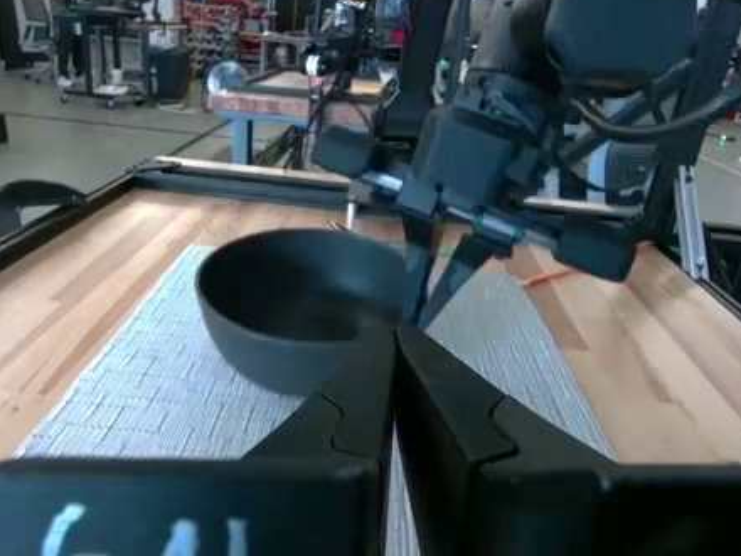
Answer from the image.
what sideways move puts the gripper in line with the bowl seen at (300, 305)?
5.1 cm left

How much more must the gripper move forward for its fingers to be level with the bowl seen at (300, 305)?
approximately 28.0 cm

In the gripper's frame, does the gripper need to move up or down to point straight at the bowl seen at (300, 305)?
down

